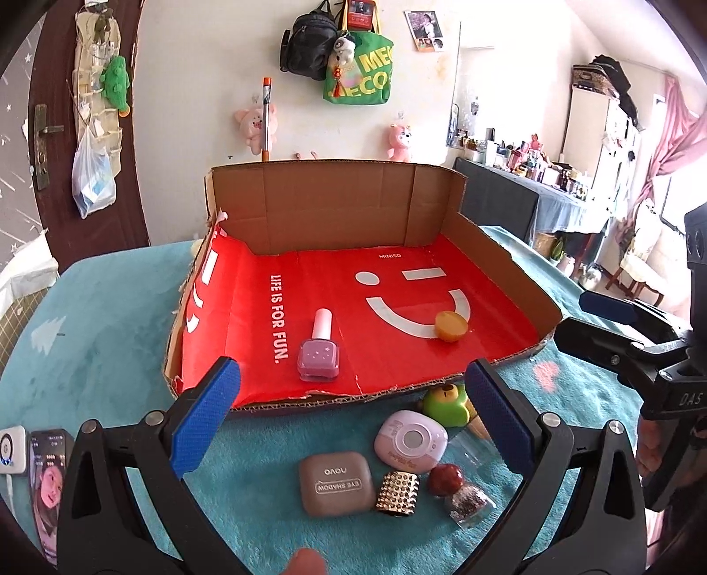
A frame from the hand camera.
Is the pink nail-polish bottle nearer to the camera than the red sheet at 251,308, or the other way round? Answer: The pink nail-polish bottle
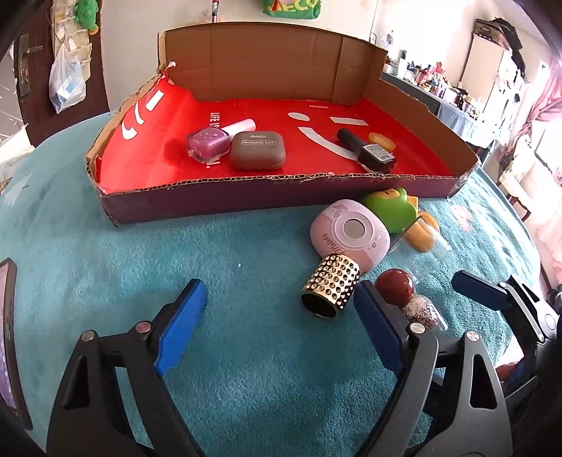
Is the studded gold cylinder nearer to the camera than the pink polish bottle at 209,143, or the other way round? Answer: The studded gold cylinder
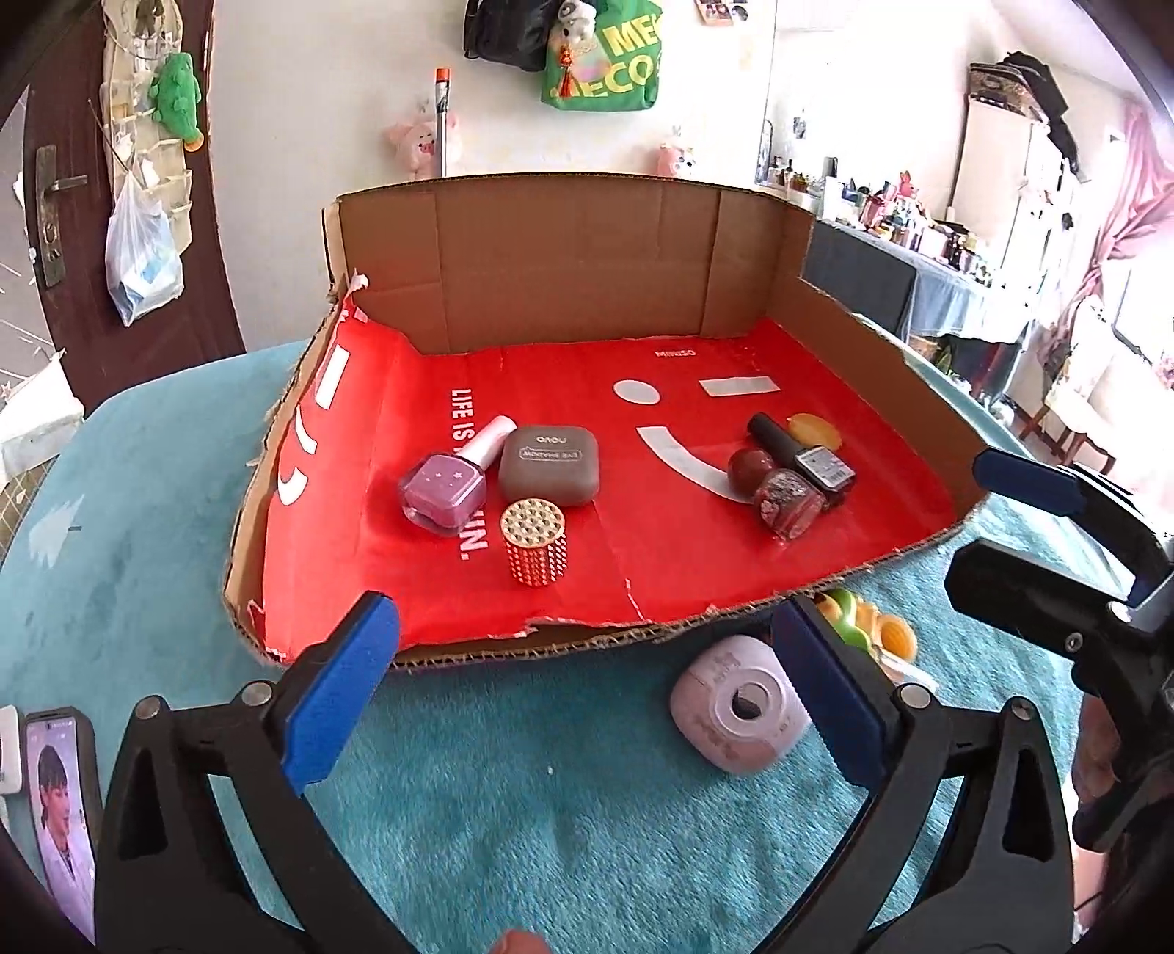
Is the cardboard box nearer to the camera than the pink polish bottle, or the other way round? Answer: The pink polish bottle
